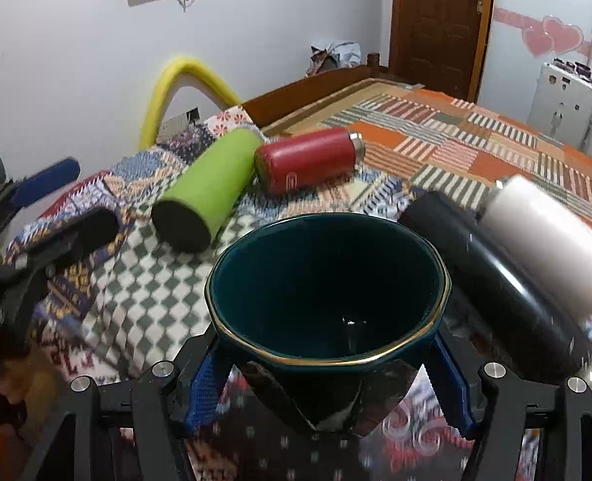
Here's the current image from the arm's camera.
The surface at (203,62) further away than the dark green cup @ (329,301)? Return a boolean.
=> True
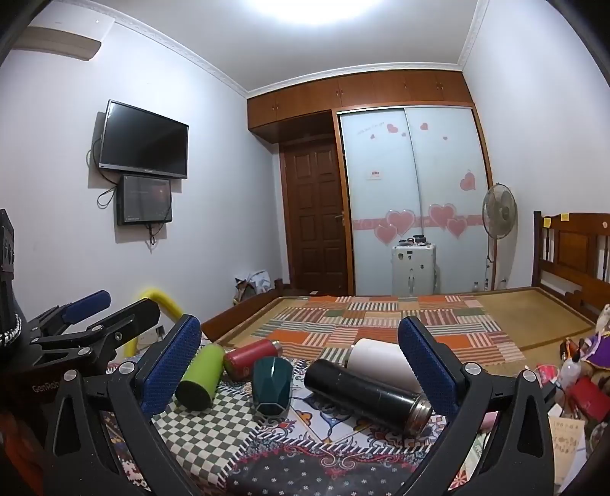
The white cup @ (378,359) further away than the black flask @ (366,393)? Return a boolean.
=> True
